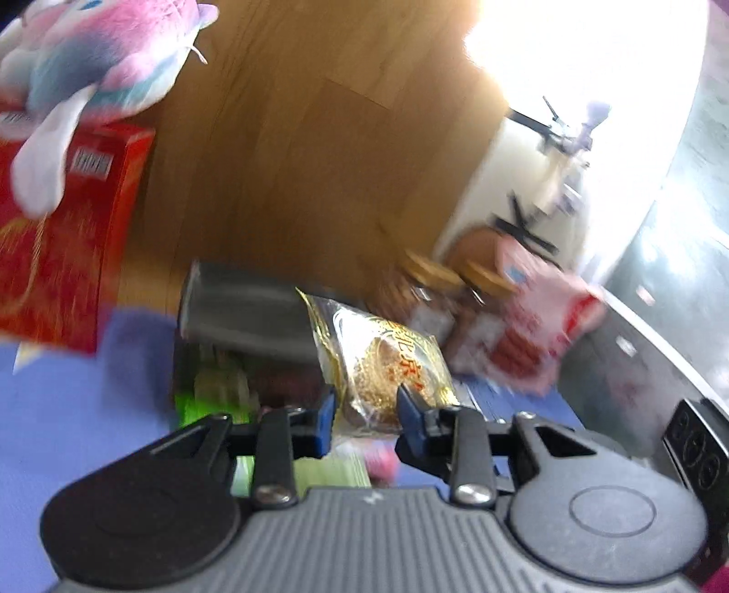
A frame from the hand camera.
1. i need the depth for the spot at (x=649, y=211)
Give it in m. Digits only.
0.557
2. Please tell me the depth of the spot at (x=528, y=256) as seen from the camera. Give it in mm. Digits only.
527
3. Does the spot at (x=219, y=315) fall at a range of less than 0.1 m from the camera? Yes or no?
no
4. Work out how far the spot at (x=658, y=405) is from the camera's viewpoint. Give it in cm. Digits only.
50.1
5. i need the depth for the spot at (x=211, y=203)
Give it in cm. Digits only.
33.2
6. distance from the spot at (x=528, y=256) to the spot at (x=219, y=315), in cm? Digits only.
48.1
